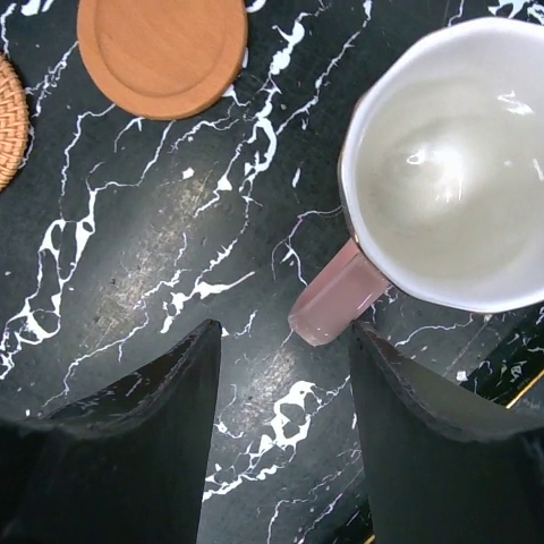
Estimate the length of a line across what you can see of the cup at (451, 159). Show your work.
Physical span: about 7.9 cm
Edge pixels: (429, 36), (479, 312)
Span in pixels = sqrt((479 - 429)^2 + (312 - 36)^2) = 280 px
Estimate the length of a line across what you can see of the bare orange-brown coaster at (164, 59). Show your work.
Physical span: about 8.5 cm
Edge pixels: (83, 60), (241, 60)
Span in pixels = 241 - 83 = 158 px
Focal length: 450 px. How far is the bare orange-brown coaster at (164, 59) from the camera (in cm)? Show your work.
Distance = focal length * physical span / span in pixels = 450 * 8.5 / 158 = 24.2 cm
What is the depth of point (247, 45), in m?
0.23
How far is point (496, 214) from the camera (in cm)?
15.2
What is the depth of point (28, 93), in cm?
24.3
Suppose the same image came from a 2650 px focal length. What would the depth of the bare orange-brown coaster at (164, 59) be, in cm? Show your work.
Distance = focal length * physical span / span in pixels = 2650 * 8.5 / 158 = 142.6 cm
